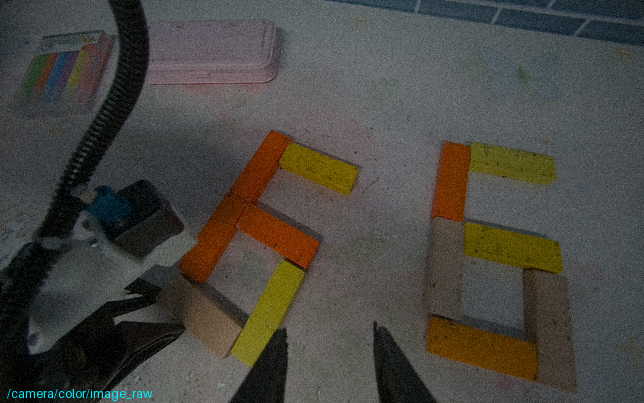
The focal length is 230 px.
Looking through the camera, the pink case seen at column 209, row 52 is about 0.31 metres away.
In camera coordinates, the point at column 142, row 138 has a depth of 0.31 metres.
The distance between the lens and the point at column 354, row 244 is 0.25 metres.
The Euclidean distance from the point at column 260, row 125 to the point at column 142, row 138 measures 0.17 metres.
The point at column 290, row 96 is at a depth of 0.32 metres.
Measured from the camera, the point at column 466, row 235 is 0.23 metres away.
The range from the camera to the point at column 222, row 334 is 0.21 metres.
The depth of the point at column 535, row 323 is 0.20 metres.
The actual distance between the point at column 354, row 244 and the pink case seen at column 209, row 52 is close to 0.31 metres.
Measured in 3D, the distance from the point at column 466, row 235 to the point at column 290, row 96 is 0.28 metres.
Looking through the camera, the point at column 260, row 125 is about 0.31 metres away.
